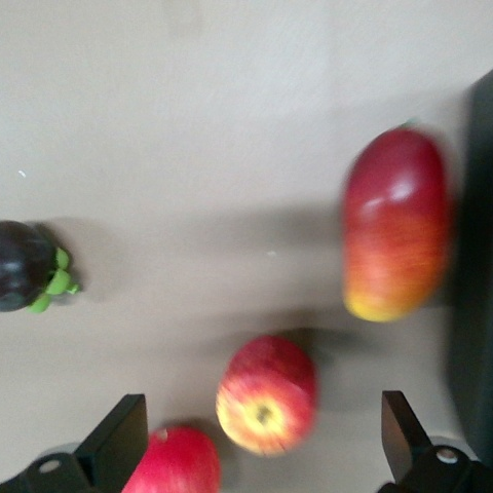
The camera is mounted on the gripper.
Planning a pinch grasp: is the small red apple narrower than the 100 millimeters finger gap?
yes
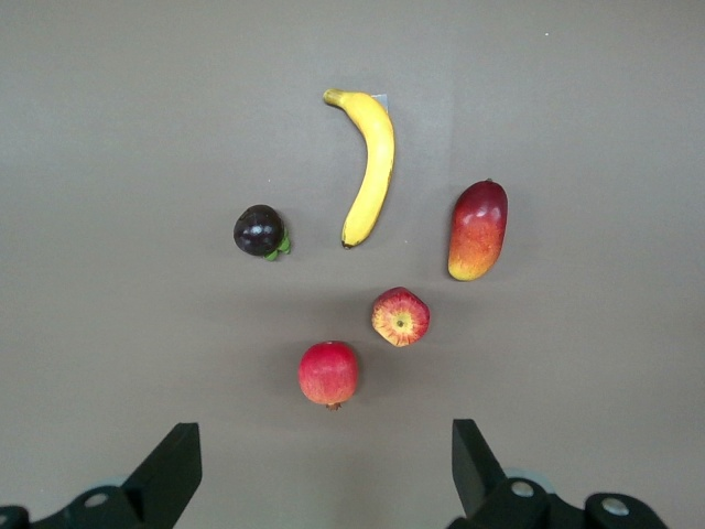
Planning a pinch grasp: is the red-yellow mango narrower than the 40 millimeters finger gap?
no
